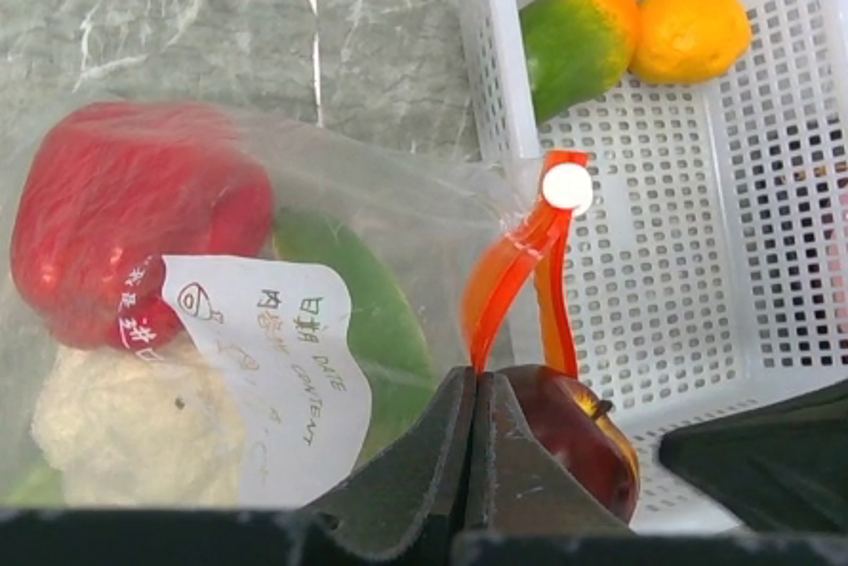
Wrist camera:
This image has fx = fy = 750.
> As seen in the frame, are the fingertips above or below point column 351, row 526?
above
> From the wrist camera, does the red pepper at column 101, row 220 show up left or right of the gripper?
left
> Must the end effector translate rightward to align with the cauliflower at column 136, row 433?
no
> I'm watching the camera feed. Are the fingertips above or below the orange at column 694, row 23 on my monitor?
below
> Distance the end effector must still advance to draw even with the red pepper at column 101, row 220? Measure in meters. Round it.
0.10 m
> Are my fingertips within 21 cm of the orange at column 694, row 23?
no
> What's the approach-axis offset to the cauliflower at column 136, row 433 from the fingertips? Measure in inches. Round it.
2 in
